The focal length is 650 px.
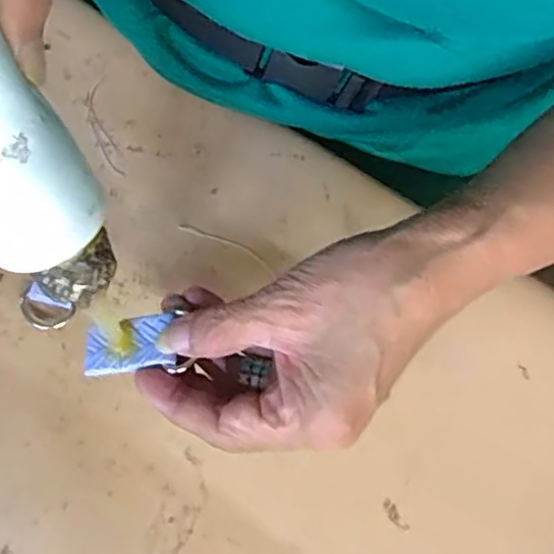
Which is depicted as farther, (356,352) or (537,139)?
(537,139)

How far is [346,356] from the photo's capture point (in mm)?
217

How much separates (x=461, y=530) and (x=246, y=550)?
9.1 centimetres

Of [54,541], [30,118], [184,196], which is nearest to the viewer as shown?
[30,118]

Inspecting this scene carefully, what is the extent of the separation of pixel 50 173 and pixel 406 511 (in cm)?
20.9

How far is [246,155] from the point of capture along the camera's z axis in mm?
315

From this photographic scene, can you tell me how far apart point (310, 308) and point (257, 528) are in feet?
0.403

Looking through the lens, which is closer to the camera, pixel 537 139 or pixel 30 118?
pixel 30 118

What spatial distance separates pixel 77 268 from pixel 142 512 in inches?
4.94

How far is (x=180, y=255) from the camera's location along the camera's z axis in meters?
0.305

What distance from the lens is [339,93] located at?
0.936 feet

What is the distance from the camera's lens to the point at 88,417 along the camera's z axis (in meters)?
0.288

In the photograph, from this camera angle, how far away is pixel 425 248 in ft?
0.722

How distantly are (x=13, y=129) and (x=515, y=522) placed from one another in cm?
25.9

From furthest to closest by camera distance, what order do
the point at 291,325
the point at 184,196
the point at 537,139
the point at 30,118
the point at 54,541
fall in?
the point at 184,196 > the point at 54,541 > the point at 537,139 > the point at 291,325 > the point at 30,118

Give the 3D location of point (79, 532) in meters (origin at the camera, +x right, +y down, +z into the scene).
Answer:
(-0.085, 0.108, 0.280)

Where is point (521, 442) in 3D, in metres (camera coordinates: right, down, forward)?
(0.104, 0.070, 0.309)

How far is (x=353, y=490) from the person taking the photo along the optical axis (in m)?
0.298

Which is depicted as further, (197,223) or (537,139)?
(197,223)

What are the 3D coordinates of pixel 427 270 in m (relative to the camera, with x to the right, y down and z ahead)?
(0.047, -0.003, 0.219)

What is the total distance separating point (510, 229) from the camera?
22.4cm

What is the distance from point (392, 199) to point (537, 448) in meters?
0.125

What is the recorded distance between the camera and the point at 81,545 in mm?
279
